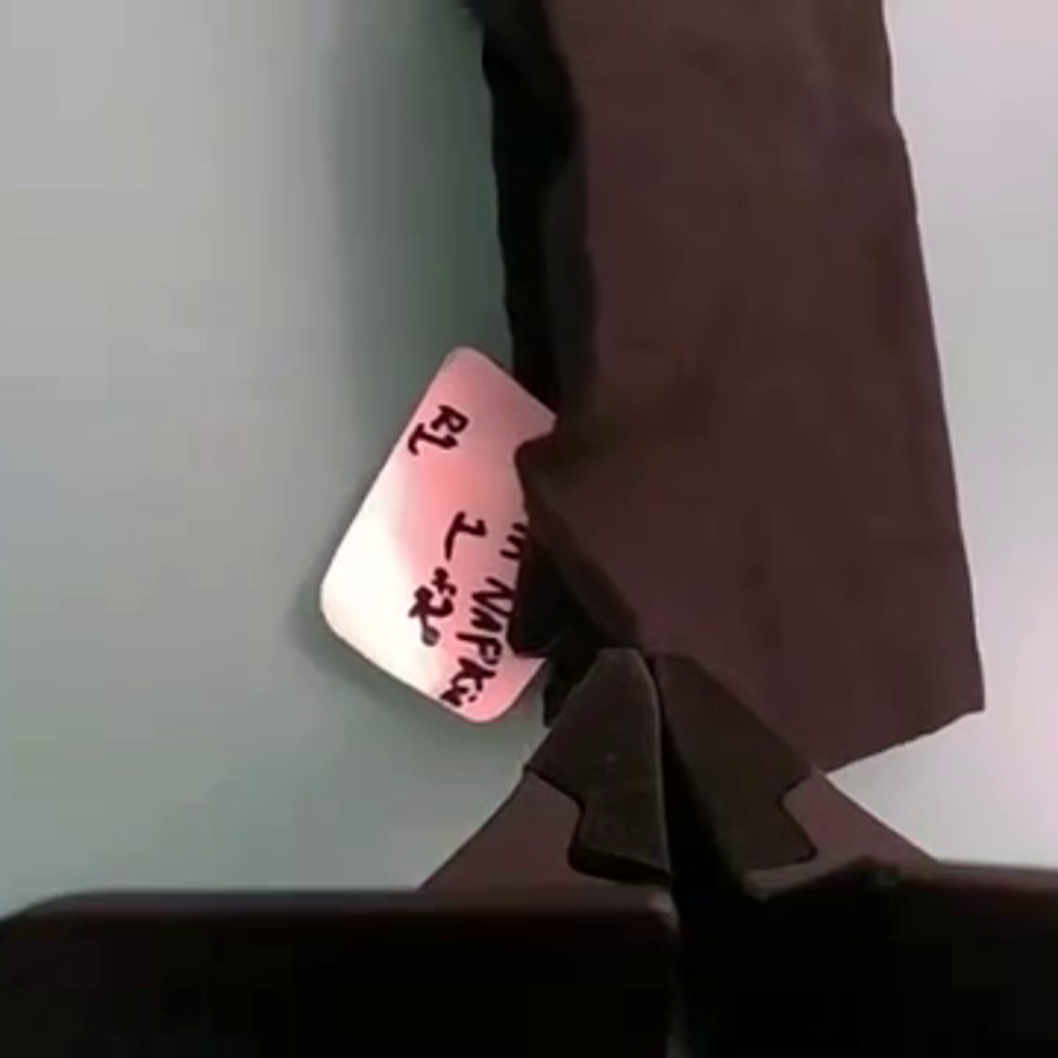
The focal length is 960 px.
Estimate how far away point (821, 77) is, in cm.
19.5
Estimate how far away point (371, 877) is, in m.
0.14
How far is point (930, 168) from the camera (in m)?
0.23
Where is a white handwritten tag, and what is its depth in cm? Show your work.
Pixel: (442, 574)
Endpoints: (398, 677), (549, 411)
Span in pixels = sqrt((549 - 398)**2 + (677 - 411)**2) = 306 px
True span ~ 5.0 cm
Distance = focal length * true span / span in pixels = 960 * 5.0 / 306 = 15.7 cm
